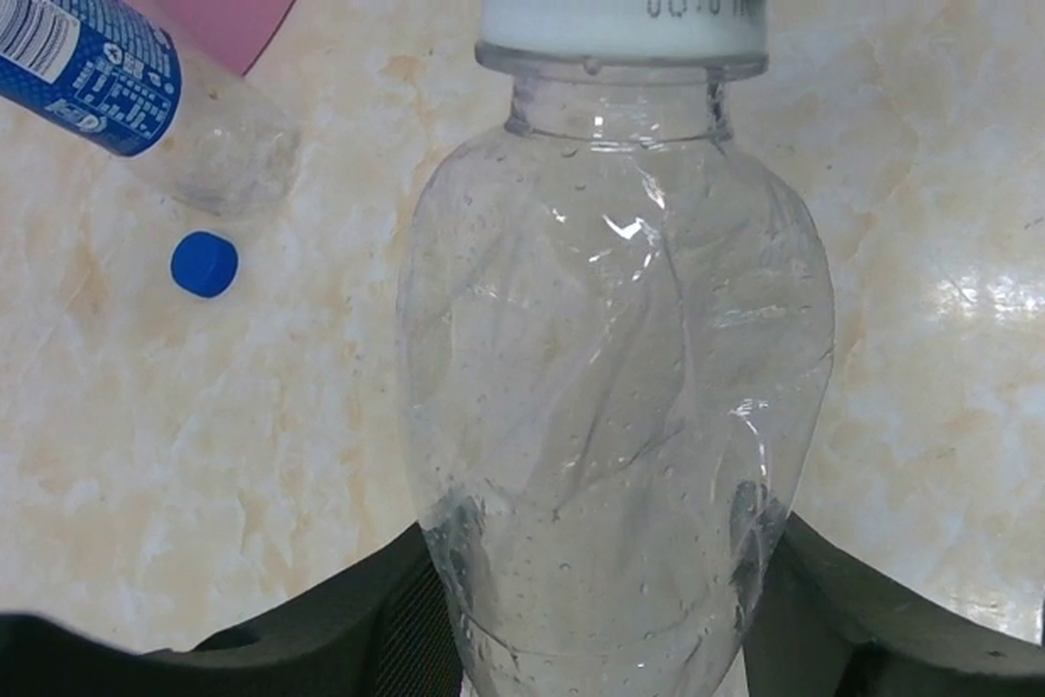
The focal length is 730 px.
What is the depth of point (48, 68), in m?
0.25
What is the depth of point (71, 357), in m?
0.38
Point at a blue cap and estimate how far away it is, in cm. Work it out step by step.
Location: (202, 261)
Endpoints: (175, 249), (232, 277)
Apparent size = √((232 - 175)² + (277 - 249)²) = 64 px
Actual size ≈ 3.0 cm
Depth = focal length × actual size / apparent size = 730 × 3.0 / 64 = 34.2 cm
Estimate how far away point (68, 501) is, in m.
0.36
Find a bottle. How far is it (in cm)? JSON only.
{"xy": [73, 58], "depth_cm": 25.1}
